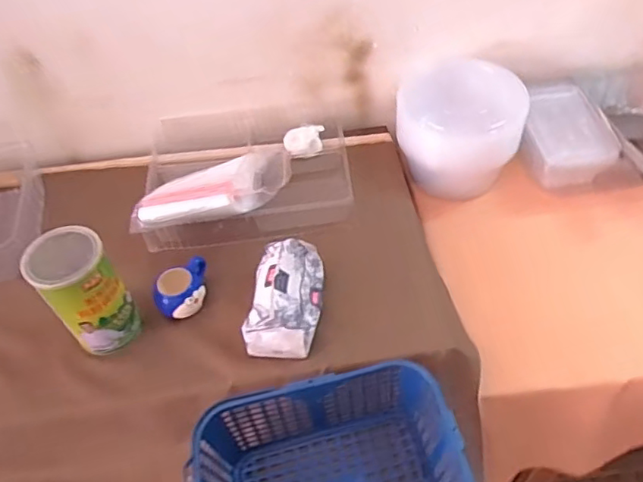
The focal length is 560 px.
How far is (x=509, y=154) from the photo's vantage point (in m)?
1.047

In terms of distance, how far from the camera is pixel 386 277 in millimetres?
934

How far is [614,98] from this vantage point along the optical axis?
1.213m

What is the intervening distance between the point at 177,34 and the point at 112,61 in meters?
0.133

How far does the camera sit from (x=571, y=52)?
1118 mm

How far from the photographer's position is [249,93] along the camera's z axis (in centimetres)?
113.3

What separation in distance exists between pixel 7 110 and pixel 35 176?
5.36 inches

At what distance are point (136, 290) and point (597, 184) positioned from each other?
3.022 ft

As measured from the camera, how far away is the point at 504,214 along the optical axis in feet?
3.273

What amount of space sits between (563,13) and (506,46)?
0.115m

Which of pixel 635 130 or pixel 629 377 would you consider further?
pixel 635 130

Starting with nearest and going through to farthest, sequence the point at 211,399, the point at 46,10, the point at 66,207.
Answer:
1. the point at 211,399
2. the point at 46,10
3. the point at 66,207

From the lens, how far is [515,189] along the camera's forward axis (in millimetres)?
1063

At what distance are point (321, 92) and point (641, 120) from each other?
64.0 cm

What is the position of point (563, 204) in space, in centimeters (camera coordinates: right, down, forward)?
(44.1, -6.7, 100.5)

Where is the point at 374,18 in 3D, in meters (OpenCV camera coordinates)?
(0.097, -0.404, 1.017)

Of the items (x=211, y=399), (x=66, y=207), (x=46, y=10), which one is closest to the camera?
(x=211, y=399)

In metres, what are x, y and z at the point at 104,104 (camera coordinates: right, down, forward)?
(-0.424, -0.268, 1.123)

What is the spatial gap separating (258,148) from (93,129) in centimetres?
33.8

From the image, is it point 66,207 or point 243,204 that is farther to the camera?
point 66,207

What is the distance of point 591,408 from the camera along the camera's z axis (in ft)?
2.993

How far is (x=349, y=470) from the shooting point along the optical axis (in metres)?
0.820

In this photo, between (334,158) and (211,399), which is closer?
(211,399)
